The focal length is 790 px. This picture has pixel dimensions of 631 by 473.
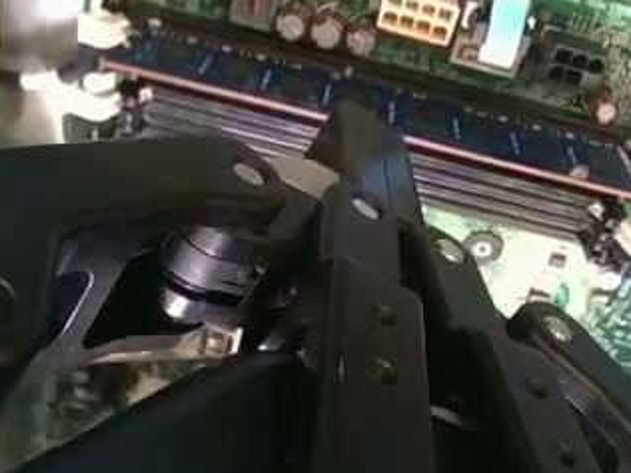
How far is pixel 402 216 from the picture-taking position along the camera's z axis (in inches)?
5.03

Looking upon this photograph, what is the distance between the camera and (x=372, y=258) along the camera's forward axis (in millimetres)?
107

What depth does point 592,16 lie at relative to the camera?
19.3 centimetres

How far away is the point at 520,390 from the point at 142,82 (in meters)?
0.15

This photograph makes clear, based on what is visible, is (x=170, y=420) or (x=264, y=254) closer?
(x=170, y=420)

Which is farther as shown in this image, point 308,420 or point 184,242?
point 184,242

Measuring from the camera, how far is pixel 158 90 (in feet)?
0.69

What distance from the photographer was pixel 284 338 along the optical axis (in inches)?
3.90

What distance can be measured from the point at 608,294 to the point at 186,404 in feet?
0.63

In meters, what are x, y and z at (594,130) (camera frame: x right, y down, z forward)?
(0.073, -0.028, 0.205)

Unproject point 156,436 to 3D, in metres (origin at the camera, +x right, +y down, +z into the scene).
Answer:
(-0.014, 0.018, 0.072)

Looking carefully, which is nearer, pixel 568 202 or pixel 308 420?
pixel 308 420

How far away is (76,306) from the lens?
0.09 m

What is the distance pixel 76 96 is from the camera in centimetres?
20.7

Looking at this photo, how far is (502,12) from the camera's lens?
177 millimetres

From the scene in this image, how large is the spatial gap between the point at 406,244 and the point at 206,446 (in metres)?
0.06
